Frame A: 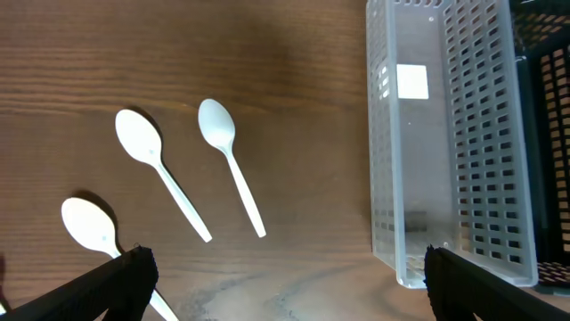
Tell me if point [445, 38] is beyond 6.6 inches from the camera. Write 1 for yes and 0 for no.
1
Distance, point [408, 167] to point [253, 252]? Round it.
8 inches
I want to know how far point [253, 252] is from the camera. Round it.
12 inches
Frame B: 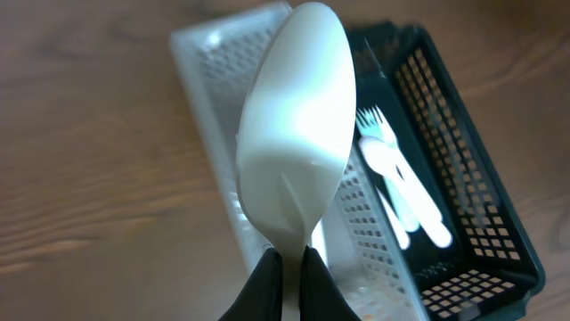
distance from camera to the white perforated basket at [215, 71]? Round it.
14 inches
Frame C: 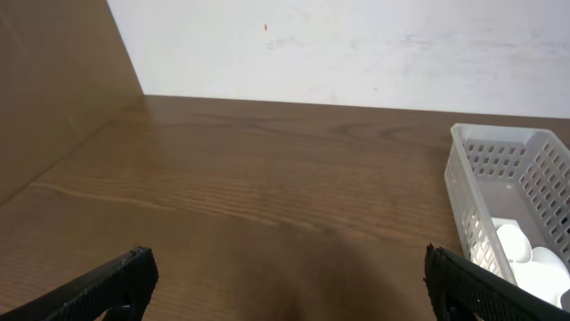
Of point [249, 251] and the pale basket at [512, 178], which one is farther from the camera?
The pale basket at [512, 178]
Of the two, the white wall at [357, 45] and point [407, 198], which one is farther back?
The white wall at [357, 45]
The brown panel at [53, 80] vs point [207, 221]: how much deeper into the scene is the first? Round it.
4 inches
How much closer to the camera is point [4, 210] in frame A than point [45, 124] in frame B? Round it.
2 inches
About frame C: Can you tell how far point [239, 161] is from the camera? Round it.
20 inches
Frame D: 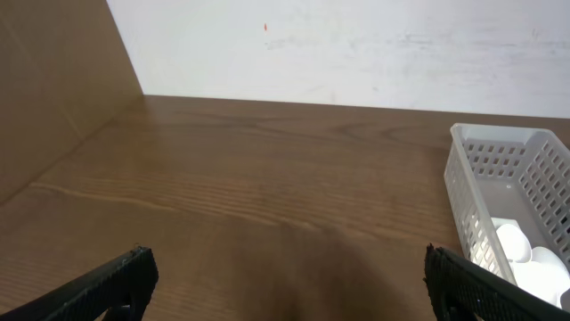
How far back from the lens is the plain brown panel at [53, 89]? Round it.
21 inches
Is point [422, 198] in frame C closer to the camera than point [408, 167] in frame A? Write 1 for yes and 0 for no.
0
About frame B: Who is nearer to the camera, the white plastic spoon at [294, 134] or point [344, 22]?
The white plastic spoon at [294, 134]
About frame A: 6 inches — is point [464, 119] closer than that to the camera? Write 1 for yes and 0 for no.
0
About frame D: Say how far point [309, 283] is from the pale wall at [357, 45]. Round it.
17 inches
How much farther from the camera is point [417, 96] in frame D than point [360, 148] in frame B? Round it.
10 inches
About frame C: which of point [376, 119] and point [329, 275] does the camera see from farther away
Point [376, 119]
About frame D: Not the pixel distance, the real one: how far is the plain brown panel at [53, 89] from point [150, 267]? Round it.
23 inches
